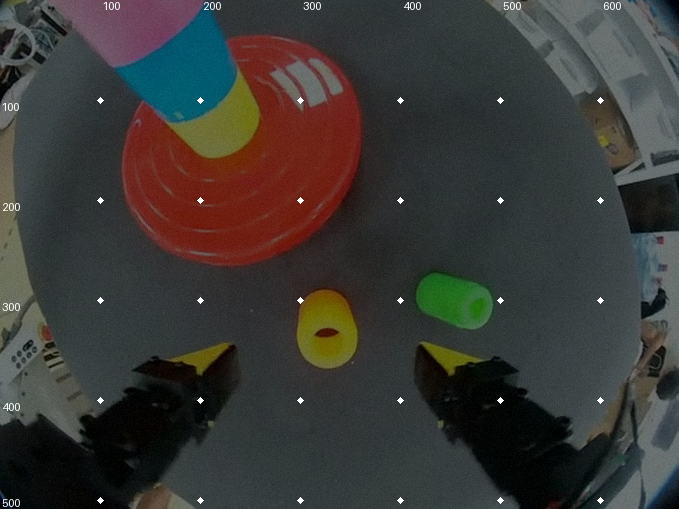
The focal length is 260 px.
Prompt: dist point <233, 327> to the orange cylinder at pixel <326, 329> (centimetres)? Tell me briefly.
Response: Approximately 7.7 centimeters.

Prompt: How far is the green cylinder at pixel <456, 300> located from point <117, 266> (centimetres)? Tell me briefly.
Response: Best guess: 23.6 centimeters.

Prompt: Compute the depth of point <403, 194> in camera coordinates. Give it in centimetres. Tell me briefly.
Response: Approximately 16.8 centimeters.

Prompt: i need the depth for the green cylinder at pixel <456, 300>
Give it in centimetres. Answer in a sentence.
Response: I'd estimate 12.2 centimeters.

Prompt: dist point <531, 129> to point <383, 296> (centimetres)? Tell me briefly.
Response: 21.1 centimeters or so.

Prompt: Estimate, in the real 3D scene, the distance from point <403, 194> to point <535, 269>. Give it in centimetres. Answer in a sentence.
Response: The distance is about 13.6 centimeters.

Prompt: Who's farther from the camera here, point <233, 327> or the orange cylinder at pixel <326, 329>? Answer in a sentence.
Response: I think point <233, 327>.

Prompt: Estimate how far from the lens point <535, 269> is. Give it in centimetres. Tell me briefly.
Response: About 17.8 centimeters from the camera.

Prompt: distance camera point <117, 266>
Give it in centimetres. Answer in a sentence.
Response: I'd estimate 15.1 centimeters.

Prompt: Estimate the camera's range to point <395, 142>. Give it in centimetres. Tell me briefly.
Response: 16.7 centimeters.

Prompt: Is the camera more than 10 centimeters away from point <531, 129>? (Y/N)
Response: Y.

